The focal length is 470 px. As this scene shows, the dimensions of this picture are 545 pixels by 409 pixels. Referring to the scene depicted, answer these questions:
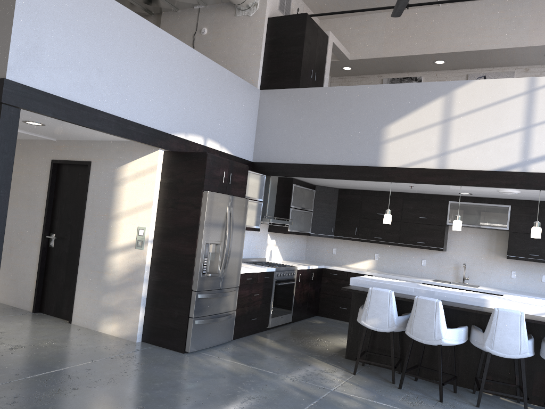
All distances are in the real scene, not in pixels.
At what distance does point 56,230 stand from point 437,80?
6.84 meters

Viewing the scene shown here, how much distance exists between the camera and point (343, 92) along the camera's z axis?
651cm

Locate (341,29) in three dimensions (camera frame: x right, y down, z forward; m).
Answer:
(1.27, -3.34, 8.67)

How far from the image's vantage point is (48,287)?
6170mm

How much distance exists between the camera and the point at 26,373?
4003 millimetres

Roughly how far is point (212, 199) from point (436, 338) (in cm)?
268

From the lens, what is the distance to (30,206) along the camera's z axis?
6.38 metres

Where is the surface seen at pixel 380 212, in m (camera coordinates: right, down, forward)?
(1.86, 0.01, 8.16)

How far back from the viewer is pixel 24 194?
647 cm

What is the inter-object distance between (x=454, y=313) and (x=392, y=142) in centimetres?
228

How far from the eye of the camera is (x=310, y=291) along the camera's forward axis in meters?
7.82

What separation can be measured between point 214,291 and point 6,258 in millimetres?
3277

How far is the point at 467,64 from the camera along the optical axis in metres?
8.16

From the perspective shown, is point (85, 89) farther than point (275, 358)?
No

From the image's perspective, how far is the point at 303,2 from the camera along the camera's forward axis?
8.24 metres

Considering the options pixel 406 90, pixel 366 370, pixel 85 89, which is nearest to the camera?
pixel 85 89

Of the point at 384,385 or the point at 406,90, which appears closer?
the point at 384,385

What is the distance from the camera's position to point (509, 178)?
5.42m

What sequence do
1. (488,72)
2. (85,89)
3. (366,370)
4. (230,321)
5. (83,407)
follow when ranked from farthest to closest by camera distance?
(488,72) → (230,321) → (366,370) → (85,89) → (83,407)

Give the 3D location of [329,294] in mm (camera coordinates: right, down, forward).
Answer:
(977, 1430, 8138)

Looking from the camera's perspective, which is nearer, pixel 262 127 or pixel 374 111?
pixel 374 111

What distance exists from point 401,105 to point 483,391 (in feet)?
11.5

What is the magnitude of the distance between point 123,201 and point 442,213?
4.98m
